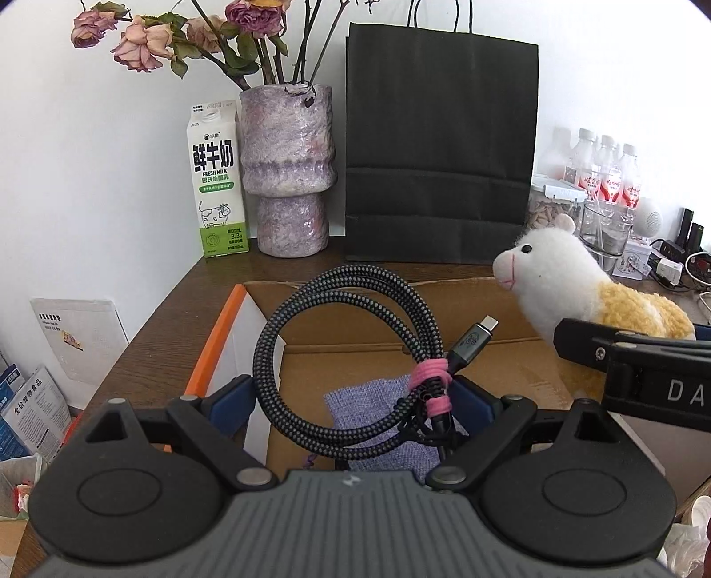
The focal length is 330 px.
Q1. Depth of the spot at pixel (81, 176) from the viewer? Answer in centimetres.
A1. Around 49.2 centimetres

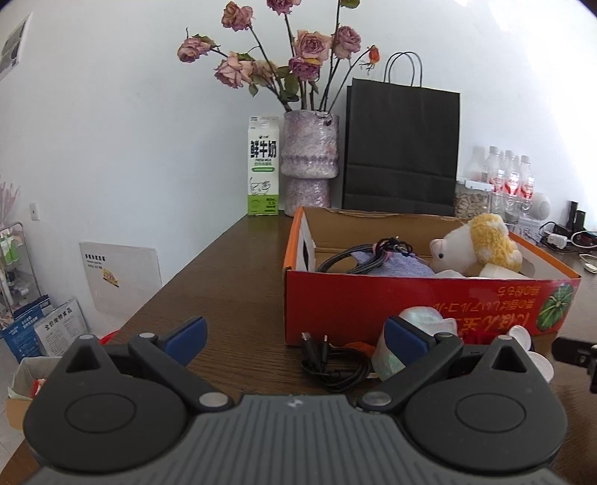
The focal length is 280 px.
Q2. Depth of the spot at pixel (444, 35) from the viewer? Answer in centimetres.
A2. Around 50.1 centimetres

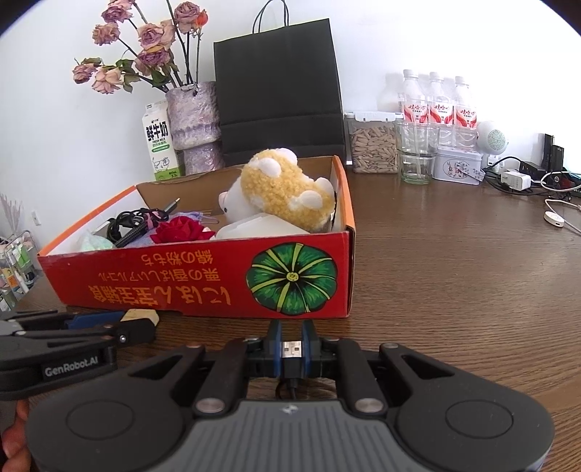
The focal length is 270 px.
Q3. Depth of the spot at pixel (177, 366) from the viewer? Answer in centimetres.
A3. Around 7.1 centimetres

